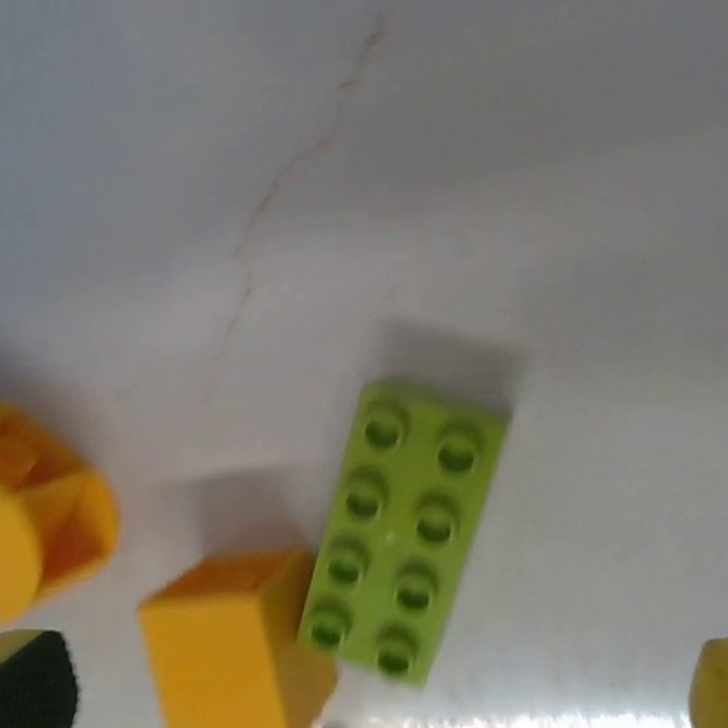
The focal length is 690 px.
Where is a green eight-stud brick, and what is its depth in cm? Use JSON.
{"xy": [405, 530], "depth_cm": 15.0}
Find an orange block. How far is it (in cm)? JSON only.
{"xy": [229, 660], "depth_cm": 15.3}
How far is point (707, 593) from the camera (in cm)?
15.3
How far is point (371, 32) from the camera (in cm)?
15.4
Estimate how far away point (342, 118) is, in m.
0.159
